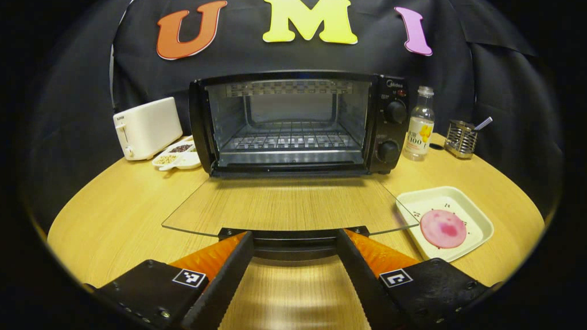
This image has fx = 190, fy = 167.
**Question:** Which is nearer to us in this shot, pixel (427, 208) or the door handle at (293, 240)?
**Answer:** the door handle at (293, 240)

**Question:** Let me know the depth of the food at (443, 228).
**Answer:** 16.5 cm

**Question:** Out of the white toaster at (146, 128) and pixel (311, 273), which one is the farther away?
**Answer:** the white toaster at (146, 128)

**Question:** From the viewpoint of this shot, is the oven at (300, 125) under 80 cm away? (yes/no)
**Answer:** yes

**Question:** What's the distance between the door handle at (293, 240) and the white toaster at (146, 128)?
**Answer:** 45.8 cm

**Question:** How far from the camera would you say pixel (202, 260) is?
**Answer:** 8.9 cm

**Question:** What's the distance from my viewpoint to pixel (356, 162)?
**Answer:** 28.6 cm

